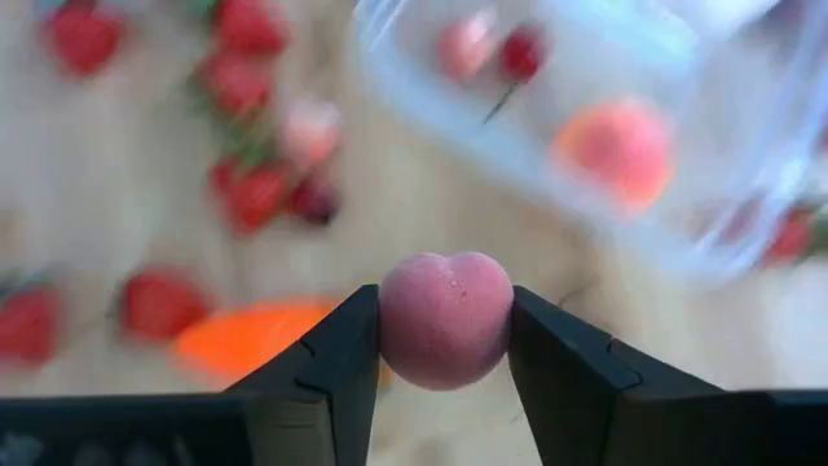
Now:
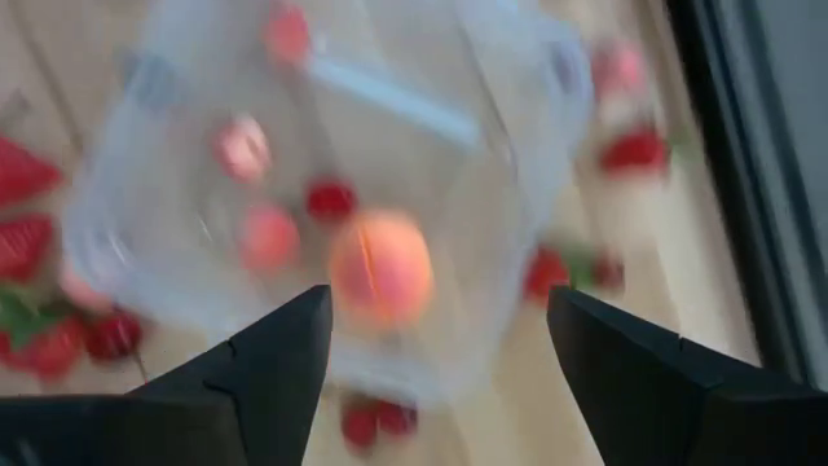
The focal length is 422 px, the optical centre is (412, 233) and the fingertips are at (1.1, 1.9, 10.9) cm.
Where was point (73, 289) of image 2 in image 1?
[290, 138]
